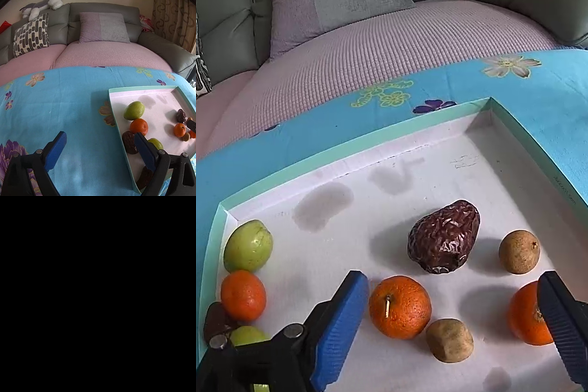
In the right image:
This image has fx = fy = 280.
Measured from the camera, the farther of the shallow green-rimmed tray at (x=362, y=148) and the green fruit at (x=248, y=246) is the shallow green-rimmed tray.
Of the large date at (x=444, y=236) and the point at (x=421, y=89), the one nearer the lens is the large date at (x=444, y=236).
The straight-line distance between the shallow green-rimmed tray at (x=362, y=148) and the large date at (x=444, y=236) is 126 millimeters.
Seen from the camera, the point at (x=503, y=210) lies further off than the point at (x=532, y=302) by about 69 millimeters.
Of the point at (x=484, y=76) and the point at (x=525, y=152), the shallower in depth is the point at (x=525, y=152).
The depth of the point at (x=442, y=36) exceeds that of the point at (x=469, y=378) by 293 millimeters.
